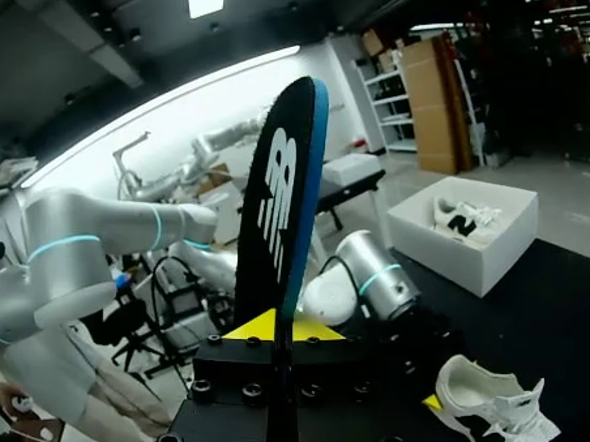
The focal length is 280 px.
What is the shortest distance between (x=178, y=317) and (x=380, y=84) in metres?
4.86

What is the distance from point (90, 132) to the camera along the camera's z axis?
3.69 meters

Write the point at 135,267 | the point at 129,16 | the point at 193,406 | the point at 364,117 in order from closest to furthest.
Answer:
the point at 193,406, the point at 135,267, the point at 129,16, the point at 364,117

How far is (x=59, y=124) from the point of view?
3.44 m

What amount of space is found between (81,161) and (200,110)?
237.5 cm

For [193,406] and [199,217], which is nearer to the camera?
[193,406]

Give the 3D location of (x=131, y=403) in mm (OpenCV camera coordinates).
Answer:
(-614, 710, 747)

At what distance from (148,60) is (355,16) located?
3.69 metres

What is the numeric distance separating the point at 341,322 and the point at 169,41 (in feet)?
15.39

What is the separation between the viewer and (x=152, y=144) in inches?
158.60

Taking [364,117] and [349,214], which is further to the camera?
[364,117]

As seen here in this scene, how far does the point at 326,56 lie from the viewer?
4.44m

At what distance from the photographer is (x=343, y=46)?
4393mm

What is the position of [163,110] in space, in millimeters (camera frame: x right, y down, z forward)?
(-2179, -1842, 3973)

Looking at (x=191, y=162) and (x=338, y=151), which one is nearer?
(x=191, y=162)

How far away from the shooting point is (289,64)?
430.9 centimetres

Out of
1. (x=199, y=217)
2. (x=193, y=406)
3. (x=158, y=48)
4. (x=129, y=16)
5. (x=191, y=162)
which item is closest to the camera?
(x=193, y=406)

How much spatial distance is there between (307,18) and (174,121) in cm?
309.2

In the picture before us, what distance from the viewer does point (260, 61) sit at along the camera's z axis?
163.48 inches

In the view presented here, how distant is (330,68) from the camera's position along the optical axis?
450.5 cm

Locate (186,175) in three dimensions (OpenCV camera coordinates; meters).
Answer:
(-0.658, -0.274, 1.565)

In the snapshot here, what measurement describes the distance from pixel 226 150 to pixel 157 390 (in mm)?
3438

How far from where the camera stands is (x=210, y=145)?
139.3 centimetres
